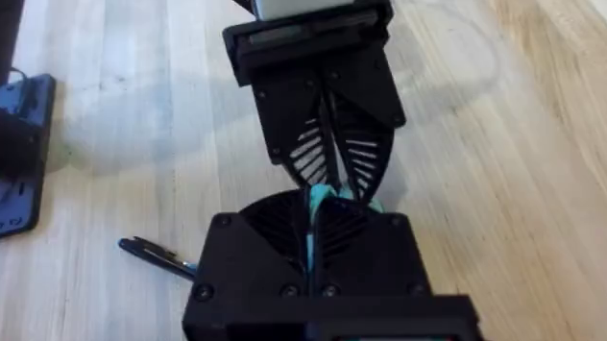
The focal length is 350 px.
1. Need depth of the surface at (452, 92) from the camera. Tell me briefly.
About 34 cm from the camera.
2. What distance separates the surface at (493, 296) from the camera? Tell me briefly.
27 cm or so.
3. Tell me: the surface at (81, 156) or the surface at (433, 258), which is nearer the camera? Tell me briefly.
the surface at (433, 258)
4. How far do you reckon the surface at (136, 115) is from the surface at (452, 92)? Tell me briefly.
About 34 cm.
